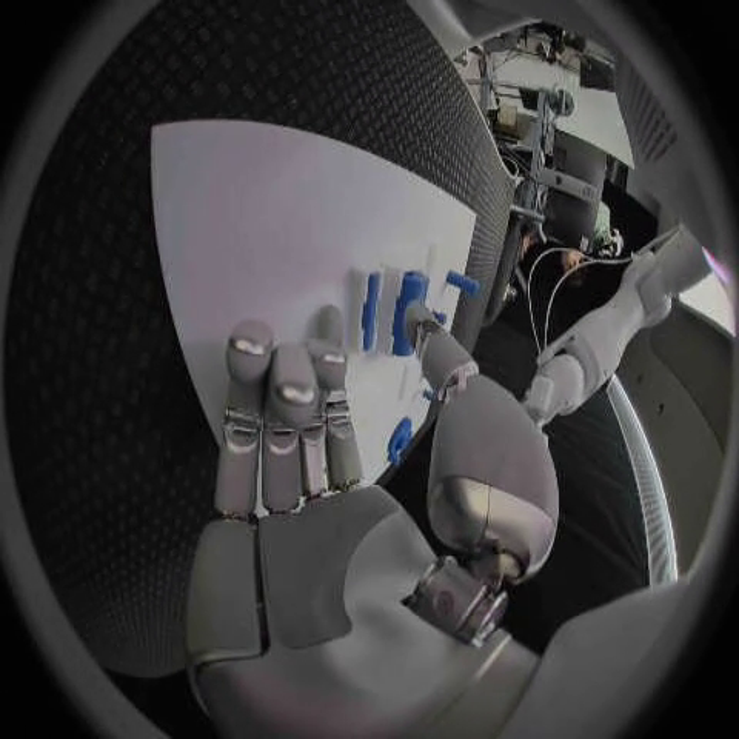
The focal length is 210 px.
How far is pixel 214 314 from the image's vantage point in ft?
0.28

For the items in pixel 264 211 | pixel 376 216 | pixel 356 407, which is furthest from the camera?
pixel 356 407

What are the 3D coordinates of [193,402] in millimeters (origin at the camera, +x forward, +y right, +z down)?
(91, -95, 16)

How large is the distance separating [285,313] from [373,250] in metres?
0.08

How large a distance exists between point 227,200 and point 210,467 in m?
0.13

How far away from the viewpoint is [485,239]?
1.267 ft

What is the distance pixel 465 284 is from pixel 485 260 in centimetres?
29.7

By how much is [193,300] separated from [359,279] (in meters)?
0.11

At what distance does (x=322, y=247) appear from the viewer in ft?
0.39

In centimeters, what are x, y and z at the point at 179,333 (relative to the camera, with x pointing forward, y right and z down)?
(7.5, -8.7, -1.3)

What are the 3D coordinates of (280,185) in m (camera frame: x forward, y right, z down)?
(0.085, -0.042, -0.074)

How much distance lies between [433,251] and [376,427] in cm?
19.6

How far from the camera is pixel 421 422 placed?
475 mm

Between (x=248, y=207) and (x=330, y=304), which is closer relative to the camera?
(x=248, y=207)

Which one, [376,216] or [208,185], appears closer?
[208,185]

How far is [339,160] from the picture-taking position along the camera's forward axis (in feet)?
0.33

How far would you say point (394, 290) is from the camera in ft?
0.63

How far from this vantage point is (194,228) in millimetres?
64

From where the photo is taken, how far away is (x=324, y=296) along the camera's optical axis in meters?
0.14

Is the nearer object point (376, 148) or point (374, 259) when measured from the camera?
point (376, 148)

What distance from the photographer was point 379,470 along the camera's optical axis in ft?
1.24

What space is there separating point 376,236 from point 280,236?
78 mm

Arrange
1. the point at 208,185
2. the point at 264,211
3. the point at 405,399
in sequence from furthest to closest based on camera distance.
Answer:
the point at 405,399
the point at 264,211
the point at 208,185
